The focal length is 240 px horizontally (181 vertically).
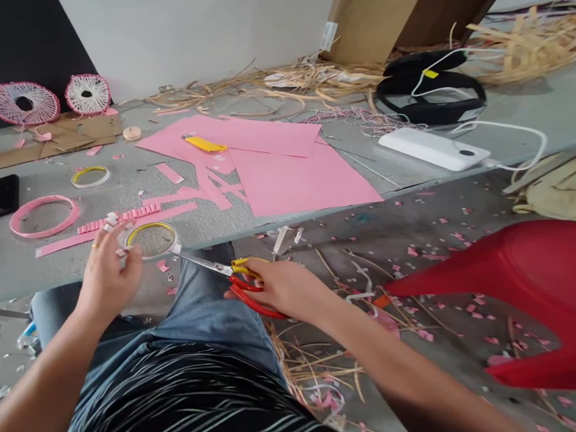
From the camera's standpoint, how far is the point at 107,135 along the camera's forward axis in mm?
556

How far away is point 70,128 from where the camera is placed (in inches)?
22.19

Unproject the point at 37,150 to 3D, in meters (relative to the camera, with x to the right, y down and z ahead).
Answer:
(-0.686, -0.242, 0.479)

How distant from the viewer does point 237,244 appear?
1.332m

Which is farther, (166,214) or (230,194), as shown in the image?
(230,194)

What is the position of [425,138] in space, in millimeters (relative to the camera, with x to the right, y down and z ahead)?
(242, -199, 569)

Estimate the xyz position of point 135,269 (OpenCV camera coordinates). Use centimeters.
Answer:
(-17.7, 8.9, 26.0)

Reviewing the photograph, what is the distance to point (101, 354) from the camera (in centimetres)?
43.5

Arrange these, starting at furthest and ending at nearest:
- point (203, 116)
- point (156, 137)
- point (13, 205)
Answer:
point (203, 116) > point (156, 137) > point (13, 205)

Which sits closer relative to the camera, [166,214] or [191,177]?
[166,214]

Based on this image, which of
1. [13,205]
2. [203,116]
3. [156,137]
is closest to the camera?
[13,205]

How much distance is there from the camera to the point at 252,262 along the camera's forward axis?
0.352m

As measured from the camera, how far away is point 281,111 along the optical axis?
0.686 metres

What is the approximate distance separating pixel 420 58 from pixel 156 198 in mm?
772

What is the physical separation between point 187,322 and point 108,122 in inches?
30.46

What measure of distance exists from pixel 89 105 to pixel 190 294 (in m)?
0.830

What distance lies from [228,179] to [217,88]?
1.957ft

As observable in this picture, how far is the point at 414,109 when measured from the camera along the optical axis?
0.638 metres

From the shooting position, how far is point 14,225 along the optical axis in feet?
1.029

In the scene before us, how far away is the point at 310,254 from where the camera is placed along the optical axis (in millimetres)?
1337

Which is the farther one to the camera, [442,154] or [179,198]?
[442,154]

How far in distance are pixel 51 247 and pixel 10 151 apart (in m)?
0.529

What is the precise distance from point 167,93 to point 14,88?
1.599ft
